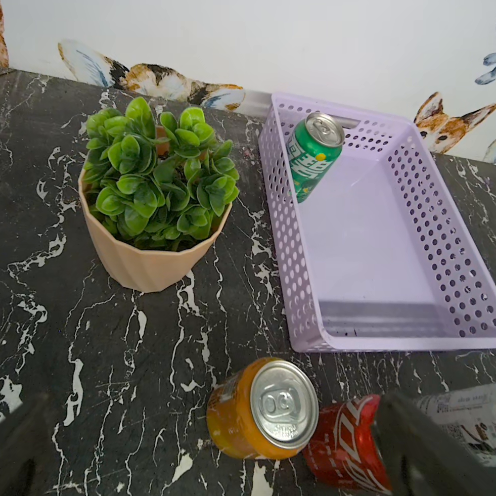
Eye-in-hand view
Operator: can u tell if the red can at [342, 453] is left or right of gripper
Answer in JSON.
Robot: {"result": "right"}
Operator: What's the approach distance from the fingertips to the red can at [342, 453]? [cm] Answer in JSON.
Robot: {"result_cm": 10.5}
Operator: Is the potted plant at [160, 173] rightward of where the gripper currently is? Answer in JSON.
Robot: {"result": false}
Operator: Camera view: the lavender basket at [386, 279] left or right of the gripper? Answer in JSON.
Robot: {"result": "right"}
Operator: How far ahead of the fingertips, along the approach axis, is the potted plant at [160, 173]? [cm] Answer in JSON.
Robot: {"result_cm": 19.8}
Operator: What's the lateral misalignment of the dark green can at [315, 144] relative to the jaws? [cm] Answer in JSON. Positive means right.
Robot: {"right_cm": 11.9}
